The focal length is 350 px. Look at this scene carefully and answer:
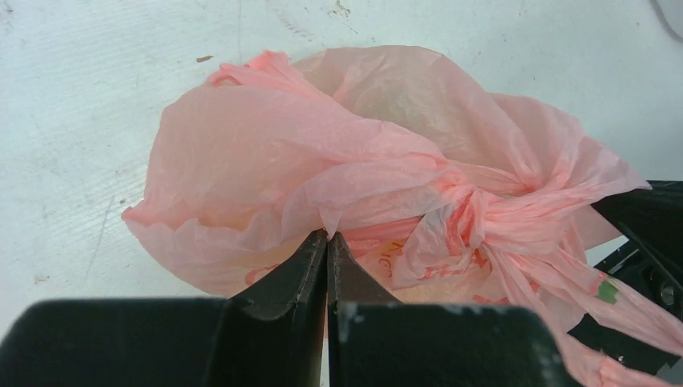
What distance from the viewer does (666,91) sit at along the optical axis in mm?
432

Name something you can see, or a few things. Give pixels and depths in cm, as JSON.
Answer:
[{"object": "knot", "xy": [471, 211], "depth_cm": 15.1}]

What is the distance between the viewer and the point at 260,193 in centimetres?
15.2

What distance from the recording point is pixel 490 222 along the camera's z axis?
15.3 cm

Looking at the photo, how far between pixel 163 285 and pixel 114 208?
0.217ft

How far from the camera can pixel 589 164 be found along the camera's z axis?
164mm

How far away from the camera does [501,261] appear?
0.161 metres

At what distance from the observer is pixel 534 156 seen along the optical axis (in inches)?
6.79

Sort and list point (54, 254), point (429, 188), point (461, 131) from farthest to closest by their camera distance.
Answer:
point (54, 254) > point (461, 131) > point (429, 188)

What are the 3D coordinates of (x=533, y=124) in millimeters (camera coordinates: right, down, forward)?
(102, -38, 181)

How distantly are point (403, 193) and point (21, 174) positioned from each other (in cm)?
25.8

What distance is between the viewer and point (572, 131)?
174 mm

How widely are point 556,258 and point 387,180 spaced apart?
0.311 feet

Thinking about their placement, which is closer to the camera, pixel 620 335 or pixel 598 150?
pixel 598 150

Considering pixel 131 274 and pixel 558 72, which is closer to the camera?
pixel 131 274

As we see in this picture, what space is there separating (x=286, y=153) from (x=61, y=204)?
0.197 meters

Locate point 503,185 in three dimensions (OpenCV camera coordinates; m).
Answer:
(0.081, -0.006, 0.172)

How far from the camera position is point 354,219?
0.145 metres
